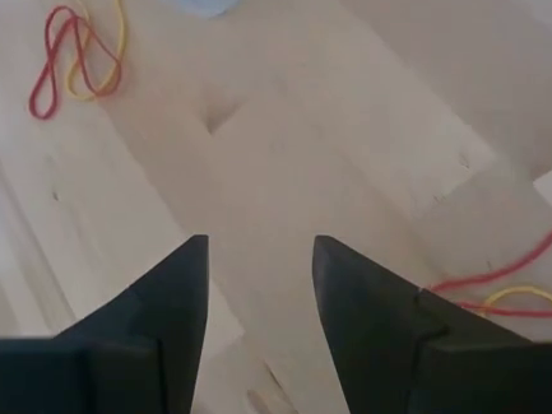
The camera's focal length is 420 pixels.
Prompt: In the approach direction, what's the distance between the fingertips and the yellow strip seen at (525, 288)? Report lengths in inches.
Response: 1.6

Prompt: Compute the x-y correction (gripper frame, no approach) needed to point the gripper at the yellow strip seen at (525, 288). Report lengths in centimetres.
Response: 10.7 to the right, 3.7 down

